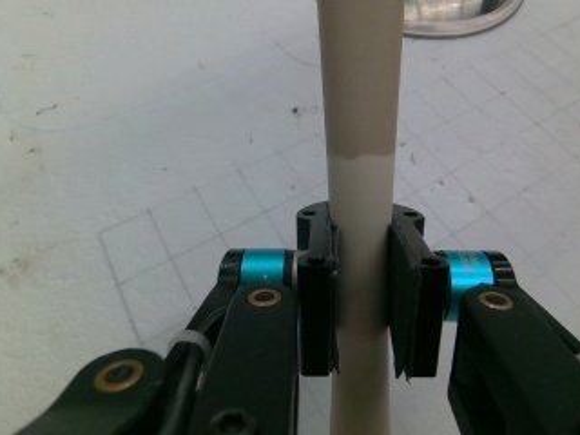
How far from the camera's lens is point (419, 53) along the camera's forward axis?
0.21 m

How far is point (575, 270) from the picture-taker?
14.4 centimetres

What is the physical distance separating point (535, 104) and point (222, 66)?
0.16 metres

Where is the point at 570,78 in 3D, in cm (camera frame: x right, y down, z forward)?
(15.1, -7.5, 20.0)

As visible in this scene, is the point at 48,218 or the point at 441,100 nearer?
the point at 48,218

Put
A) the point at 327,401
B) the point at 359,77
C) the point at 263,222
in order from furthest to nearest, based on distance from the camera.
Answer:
the point at 263,222 → the point at 327,401 → the point at 359,77

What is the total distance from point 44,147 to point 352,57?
158 millimetres

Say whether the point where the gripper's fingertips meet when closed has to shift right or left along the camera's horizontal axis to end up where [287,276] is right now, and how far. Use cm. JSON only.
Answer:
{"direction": "left", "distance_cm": 1.9}

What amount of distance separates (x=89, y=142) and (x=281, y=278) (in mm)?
138

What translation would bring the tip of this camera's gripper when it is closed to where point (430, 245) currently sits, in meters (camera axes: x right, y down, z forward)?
(0.037, 0.004, 0.038)

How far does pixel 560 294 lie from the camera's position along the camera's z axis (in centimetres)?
14.0

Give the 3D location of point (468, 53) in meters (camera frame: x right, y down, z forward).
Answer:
(0.099, -0.091, 0.211)

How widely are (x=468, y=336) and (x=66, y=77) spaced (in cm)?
21.5

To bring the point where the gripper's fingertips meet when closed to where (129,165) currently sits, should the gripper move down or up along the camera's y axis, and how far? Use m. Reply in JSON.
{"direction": "up", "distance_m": 0.029}

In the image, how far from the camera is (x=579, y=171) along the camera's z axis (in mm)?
169

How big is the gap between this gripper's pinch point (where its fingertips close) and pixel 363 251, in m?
0.03

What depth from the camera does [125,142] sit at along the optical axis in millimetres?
179

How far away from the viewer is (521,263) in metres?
0.15

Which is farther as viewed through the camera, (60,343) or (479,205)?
(479,205)

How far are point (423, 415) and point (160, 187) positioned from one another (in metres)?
0.13

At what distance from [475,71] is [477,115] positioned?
0.108ft

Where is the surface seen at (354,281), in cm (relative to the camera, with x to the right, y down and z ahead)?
(1.5, 1.5, 8.8)

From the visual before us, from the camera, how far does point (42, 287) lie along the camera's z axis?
0.14 m

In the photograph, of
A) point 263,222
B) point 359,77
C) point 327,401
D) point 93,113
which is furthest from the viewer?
point 93,113

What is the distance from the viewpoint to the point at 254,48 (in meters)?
0.21

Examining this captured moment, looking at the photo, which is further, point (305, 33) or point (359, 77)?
point (305, 33)

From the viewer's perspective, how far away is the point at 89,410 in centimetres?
5.1
